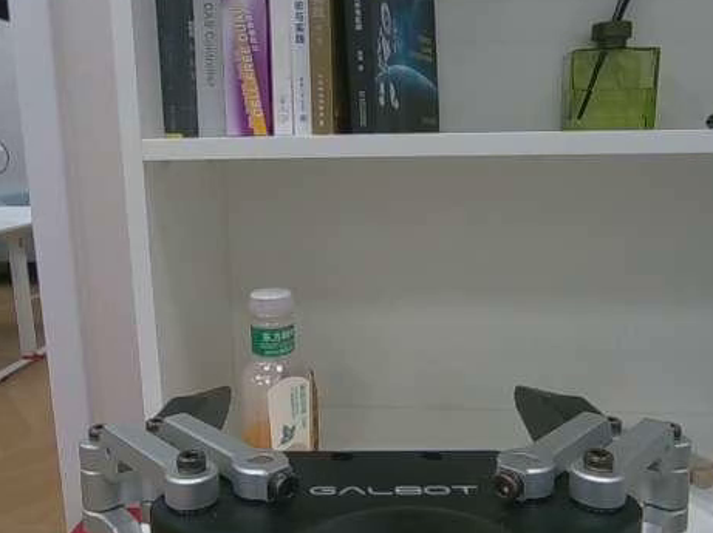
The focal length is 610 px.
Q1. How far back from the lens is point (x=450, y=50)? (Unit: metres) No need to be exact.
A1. Roughly 0.69 metres

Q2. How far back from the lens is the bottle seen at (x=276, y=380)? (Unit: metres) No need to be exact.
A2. Roughly 0.55 metres

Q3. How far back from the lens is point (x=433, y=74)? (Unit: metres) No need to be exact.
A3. Roughly 0.68 metres

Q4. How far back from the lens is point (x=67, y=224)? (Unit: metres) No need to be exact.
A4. Roughly 0.77 metres

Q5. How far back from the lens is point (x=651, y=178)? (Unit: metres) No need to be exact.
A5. Roughly 0.71 metres

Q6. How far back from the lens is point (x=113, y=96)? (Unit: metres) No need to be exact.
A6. Roughly 0.72 metres

